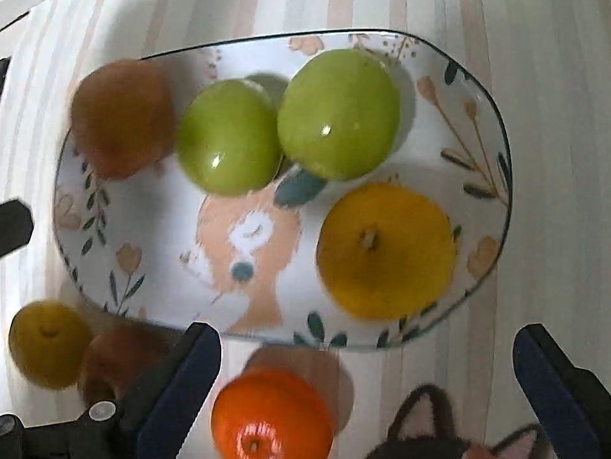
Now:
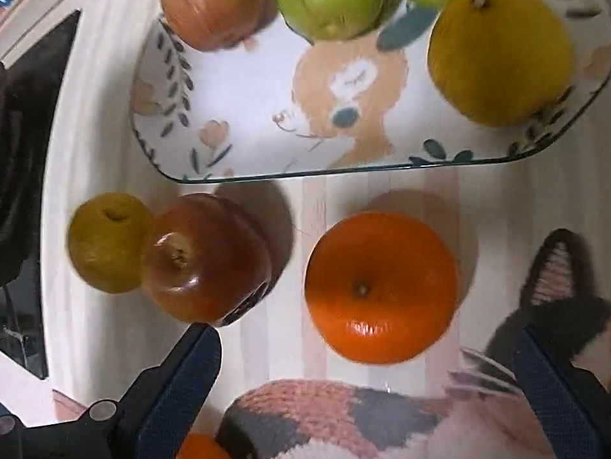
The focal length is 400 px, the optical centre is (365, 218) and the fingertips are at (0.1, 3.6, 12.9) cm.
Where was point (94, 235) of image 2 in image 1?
[32, 346]
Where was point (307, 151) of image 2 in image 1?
[208, 304]
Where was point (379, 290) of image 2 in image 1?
[266, 445]
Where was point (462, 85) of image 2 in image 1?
[343, 294]
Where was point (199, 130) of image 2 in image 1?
[115, 251]
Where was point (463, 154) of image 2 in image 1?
[339, 338]
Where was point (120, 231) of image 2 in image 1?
[53, 347]
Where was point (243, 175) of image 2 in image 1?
[154, 319]
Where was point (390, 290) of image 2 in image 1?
[275, 447]
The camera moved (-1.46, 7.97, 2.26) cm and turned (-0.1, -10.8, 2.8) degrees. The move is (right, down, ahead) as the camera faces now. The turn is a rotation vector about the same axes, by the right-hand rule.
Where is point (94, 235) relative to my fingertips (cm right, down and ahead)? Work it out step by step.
Same point in image 1: (32, 346)
Lens distortion: too large to triangulate
Depth by eye ≈ 18.3 cm
Right of the camera ≈ -14.9 cm
Down from the camera ≈ 0.9 cm
From the fingertips = (right, down, depth) - fingertips = (-14.9, 0.9, 18.3) - (0.1, 3.6, 12.9) = (-15.0, -2.7, 5.4) cm
Between the fingers? no
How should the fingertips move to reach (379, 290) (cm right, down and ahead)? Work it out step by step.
Same point in image 1: (266, 445)
Lens distortion: too large to triangulate
Depth by eye ≈ 13.9 cm
Right of the camera = (x - centre x) × depth / focal length = (379 - 365) × 13.9 / 400 = 0.5 cm
Down from the camera = (y - centre y) × depth / focal length = (290 - 218) × 13.9 / 400 = 2.5 cm
From the fingertips = (right, down, depth) - fingertips = (0.5, 2.5, 13.9) - (0.1, 3.6, 12.9) = (0.4, -1.1, 1.0) cm
Between the fingers? maybe
